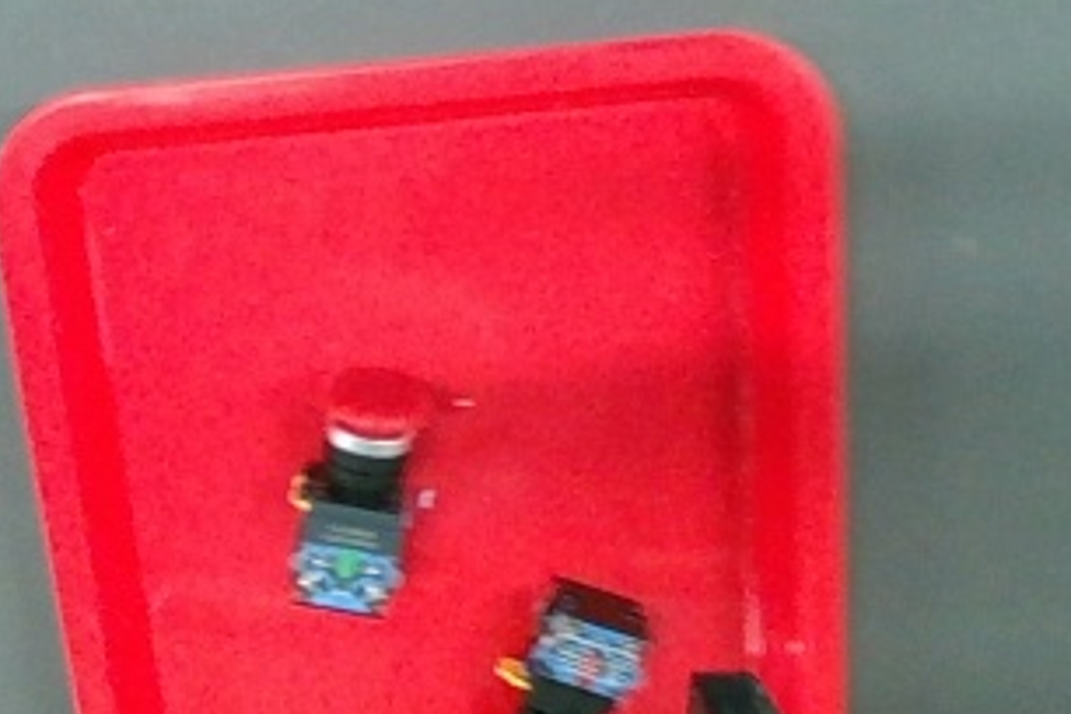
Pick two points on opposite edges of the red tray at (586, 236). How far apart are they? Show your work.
Real size ≈ 26.8 cm
Opposite edges: (52, 551), (839, 479)
Size in pixels = √((839 - 52)² + (551 - 479)²) = 790 px
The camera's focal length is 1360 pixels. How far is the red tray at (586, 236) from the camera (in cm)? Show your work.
Depth = focal length × real size / size in pixels = 1360 × 26.8 / 790 = 46.1 cm
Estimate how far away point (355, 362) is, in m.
0.468
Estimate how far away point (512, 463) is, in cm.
47.7
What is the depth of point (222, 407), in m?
0.473
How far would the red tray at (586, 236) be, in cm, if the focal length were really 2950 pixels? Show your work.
Depth = focal length × real size / size in pixels = 2950 × 26.8 / 790 = 100.1 cm
